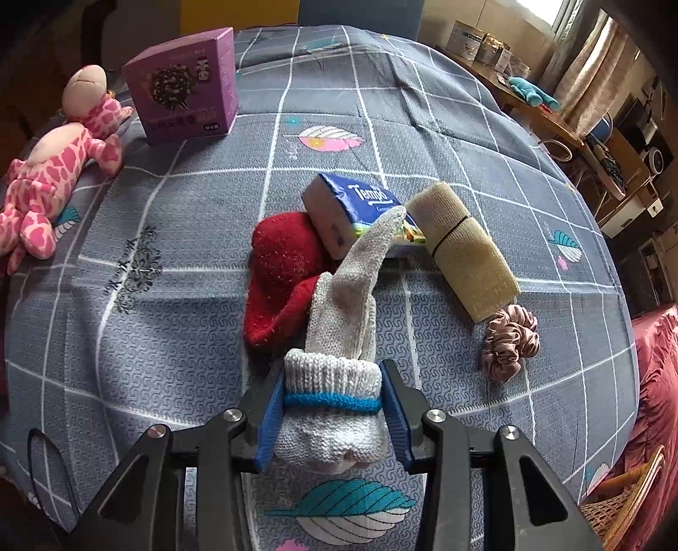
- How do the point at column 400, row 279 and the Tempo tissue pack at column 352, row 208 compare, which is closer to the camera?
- The Tempo tissue pack at column 352, row 208 is closer.
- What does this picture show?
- A gripper holds a whitish knitted item with a blue stripe over a table with a grey-blue checked cloth, where a red fabric item, a tissue pack, a rolled beige cloth, a scrunchie, a purple box and a pink plush toy also lie.
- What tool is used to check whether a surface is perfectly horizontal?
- A spirit level.
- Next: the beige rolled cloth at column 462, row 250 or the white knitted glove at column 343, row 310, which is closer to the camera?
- The white knitted glove is nearer the lens.
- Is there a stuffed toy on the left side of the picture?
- Yes, a pink spotted one.
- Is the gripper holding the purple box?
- No, the purple box is standing on the table away from the gripper.
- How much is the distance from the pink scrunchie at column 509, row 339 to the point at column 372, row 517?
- 14.0 centimeters
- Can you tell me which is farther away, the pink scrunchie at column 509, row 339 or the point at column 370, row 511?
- It would be the pink scrunchie at column 509, row 339.
